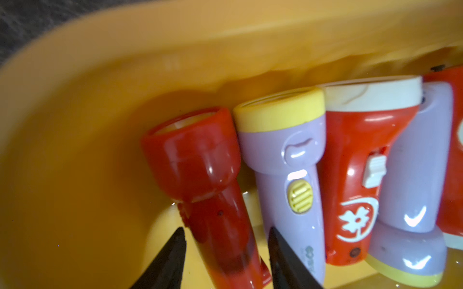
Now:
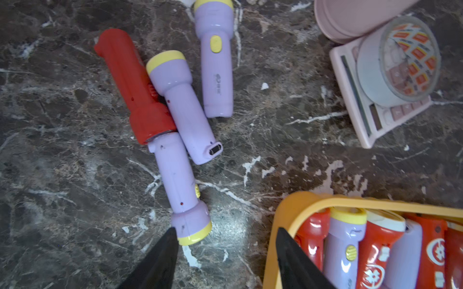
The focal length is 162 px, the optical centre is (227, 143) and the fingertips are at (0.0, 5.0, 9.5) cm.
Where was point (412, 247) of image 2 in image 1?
[434, 134]
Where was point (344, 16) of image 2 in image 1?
out of view
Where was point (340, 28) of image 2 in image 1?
out of view
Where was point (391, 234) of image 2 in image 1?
[389, 123]
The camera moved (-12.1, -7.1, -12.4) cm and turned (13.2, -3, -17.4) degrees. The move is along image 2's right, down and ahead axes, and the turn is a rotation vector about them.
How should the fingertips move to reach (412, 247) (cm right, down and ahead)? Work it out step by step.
Match in image 1: (434, 134)
Lens distortion: small
Corrected for the turn = (434, 134) rotated by (-13.2, 3, 17.4) degrees = (459, 245)
Parallax in x = 459 − 412 = 47 px
Pixels from centre = 459 − 227 = 232 px
Depth = (focal length × move right − pixels from centre × move ahead) ÷ parallax = (162 × (-12.1) − 232 × (-12.4)) ÷ 47 = (-1960.2 − (-2876.8)) ÷ 47 = 916.6 ÷ 47 = 19.5 cm
Right of the camera ≈ 22.4 cm
Down from the camera ≈ 11.7 cm
Offset = (right, down, depth) − fingertips = (22.4, 11.7, 19.5) − (0.0, 5.0, 9.5) = (22.4, 6.7, 10.0) cm
Would the fingertips close on that exact spot? no
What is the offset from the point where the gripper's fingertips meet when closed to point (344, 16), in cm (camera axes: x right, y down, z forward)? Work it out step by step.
Match in image 1: out of view, so can't triangulate
Estimated depth ≈ 18.8 cm
Right of the camera ≈ 13.7 cm
Down from the camera ≈ -13.9 cm
Offset = (right, down, depth) − fingertips = (13.7, -13.9, 18.8) − (0.0, 5.0, 9.5) = (13.7, -18.9, 9.3) cm
Would the fingertips close on that exact spot? no
